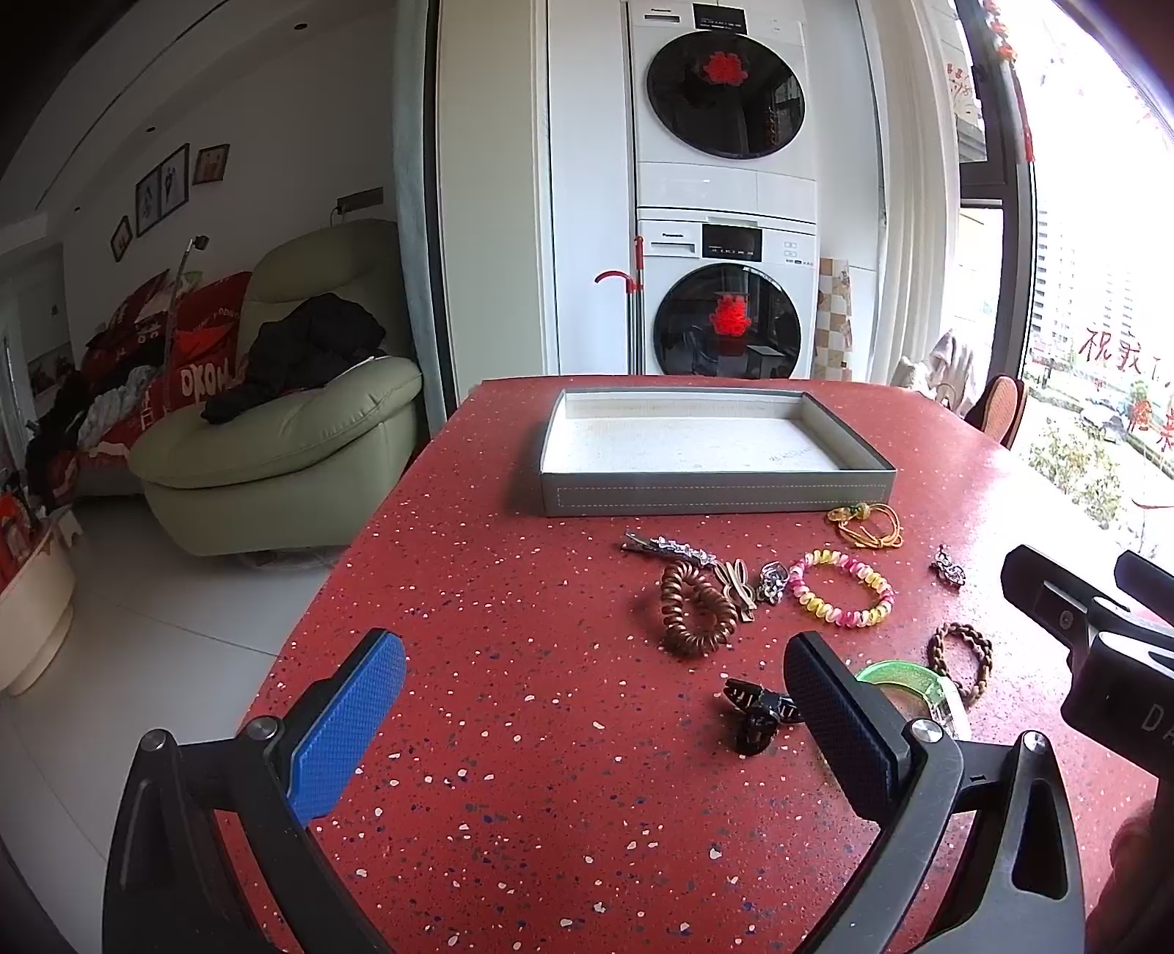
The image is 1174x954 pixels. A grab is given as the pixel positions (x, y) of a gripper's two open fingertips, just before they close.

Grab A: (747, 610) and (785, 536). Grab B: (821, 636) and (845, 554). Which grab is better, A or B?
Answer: B

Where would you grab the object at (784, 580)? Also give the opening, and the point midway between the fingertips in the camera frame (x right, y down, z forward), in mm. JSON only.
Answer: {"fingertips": [[800, 553], [882, 638]], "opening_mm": 89, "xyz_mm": [153, 56, 248]}

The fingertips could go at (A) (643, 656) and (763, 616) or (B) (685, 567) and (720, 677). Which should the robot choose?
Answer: B

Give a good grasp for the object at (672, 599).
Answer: [[649, 630], [732, 598]]

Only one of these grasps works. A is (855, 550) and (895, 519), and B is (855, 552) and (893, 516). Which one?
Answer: A

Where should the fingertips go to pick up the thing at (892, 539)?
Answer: [[828, 542], [911, 526]]

